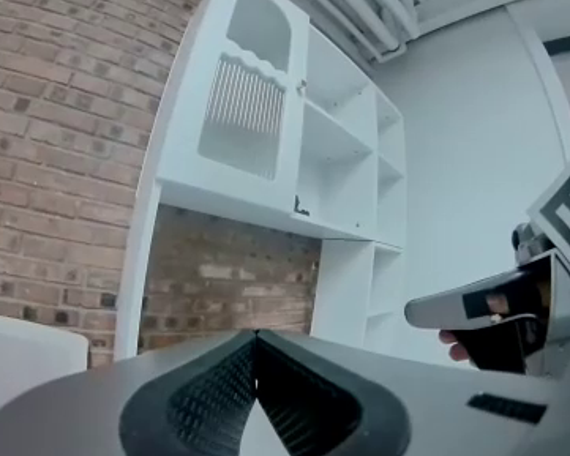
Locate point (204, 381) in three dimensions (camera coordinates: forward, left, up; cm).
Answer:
(7.0, 2.6, -5.2)

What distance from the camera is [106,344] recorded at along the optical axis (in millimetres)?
518

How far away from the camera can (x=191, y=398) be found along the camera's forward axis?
6.4cm

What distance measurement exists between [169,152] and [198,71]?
0.577 ft

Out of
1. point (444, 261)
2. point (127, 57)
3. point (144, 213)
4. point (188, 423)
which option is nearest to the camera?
point (188, 423)

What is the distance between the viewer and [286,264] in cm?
97.0

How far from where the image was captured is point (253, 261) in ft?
2.818

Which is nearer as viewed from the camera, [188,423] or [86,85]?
[188,423]

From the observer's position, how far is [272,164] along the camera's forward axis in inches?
19.79

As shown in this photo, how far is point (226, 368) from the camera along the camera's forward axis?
82mm

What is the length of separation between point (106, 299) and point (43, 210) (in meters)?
0.287

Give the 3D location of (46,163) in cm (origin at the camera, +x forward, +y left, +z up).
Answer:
(41.6, 59.6, 16.1)

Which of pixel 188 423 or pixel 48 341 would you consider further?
pixel 48 341

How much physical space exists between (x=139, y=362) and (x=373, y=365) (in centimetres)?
8.5

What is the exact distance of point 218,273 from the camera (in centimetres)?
76.3

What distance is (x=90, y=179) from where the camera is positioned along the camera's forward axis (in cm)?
49.8

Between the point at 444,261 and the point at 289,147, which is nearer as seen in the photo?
the point at 289,147

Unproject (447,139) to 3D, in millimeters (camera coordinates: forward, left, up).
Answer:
(1158, -905, 472)

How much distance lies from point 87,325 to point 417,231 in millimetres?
1431

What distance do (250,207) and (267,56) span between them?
457mm

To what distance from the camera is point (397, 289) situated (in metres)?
0.980

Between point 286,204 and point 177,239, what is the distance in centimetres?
36.7

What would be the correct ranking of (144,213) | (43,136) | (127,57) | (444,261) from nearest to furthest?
(144,213)
(43,136)
(127,57)
(444,261)
